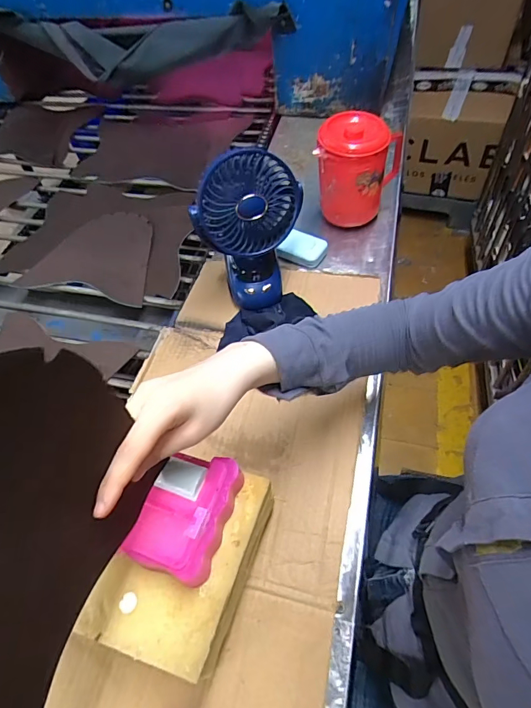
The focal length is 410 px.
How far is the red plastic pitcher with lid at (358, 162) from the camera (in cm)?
70.9
